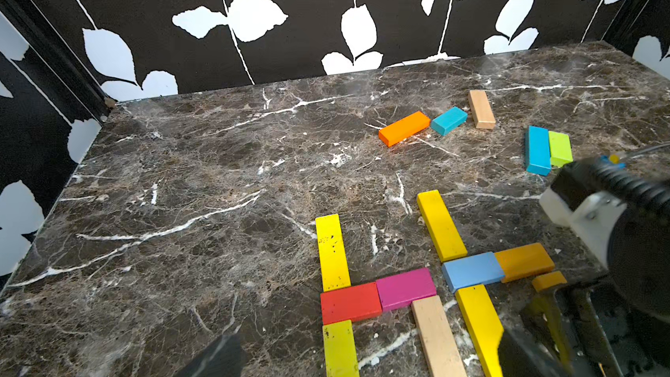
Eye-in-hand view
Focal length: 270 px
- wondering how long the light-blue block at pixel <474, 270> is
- 64 millimeters
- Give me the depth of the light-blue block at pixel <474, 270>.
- 293 millimeters
